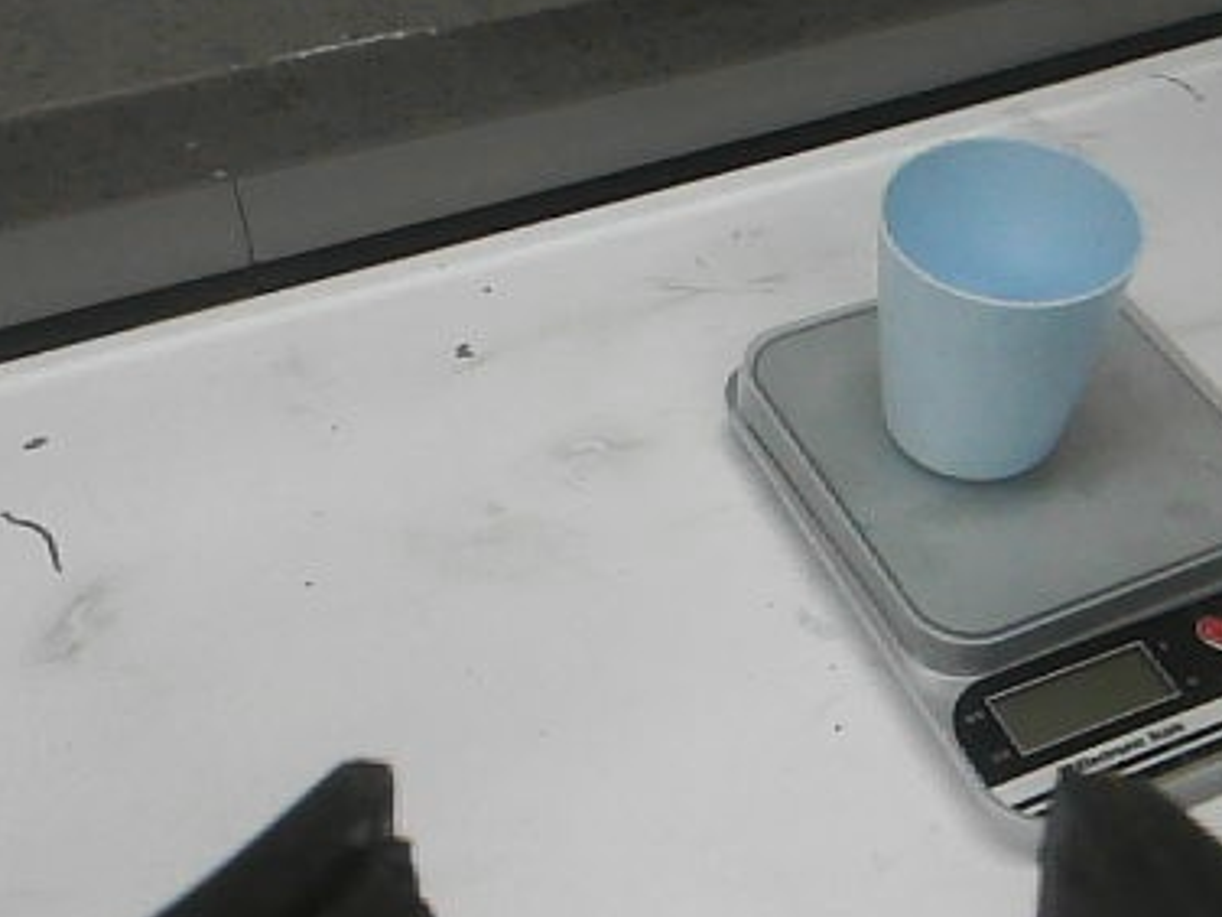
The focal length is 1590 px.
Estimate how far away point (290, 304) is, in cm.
59.6
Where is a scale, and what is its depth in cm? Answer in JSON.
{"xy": [1132, 609], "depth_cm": 47.7}
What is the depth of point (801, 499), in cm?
50.8
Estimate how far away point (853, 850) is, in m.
0.446
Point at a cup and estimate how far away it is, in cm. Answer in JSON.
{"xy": [1012, 242], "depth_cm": 48.1}
